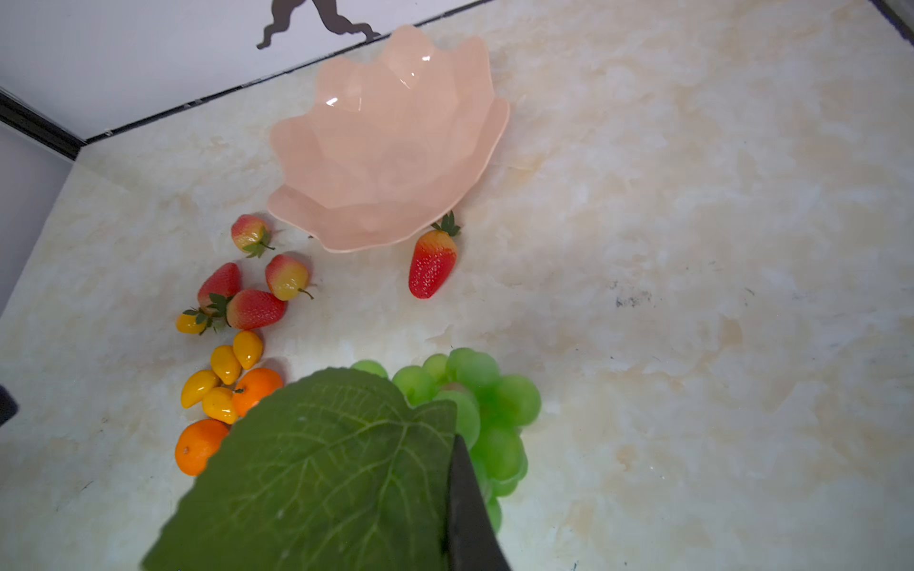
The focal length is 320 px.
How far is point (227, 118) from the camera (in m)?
0.53
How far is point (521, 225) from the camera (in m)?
0.31
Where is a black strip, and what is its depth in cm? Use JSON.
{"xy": [68, 143], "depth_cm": 61.3}
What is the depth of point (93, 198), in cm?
55.2
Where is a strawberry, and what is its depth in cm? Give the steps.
Position in the image: (436, 248)
Edges: (414, 250), (456, 259)
Size in the image = √((456 − 414)² + (259 − 250)²) = 43 px
Real size ≈ 4.1 cm
Distance from the camera = focal length × real size ÷ size in the image = 320 × 4.1 ÷ 43 = 30.5 cm
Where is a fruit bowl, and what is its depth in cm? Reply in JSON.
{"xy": [385, 153], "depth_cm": 39.7}
